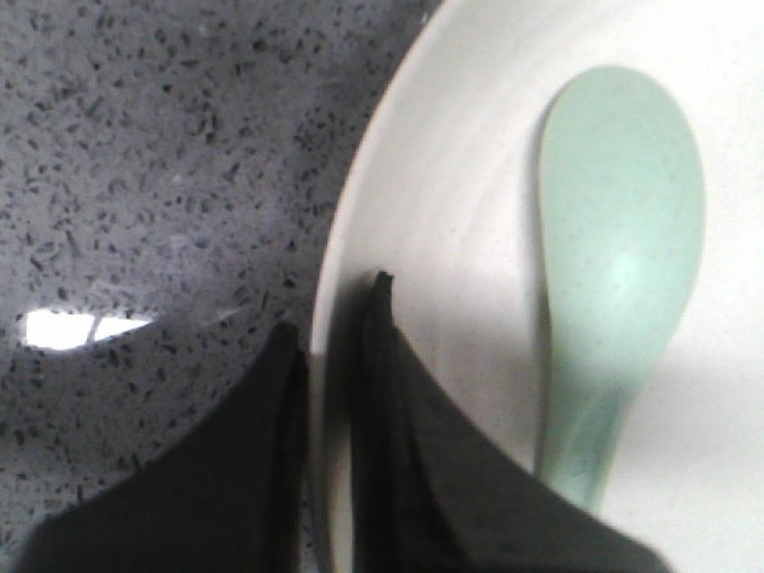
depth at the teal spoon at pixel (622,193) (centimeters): 14.8
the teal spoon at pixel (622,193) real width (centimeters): 3.5
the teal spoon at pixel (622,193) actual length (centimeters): 8.3
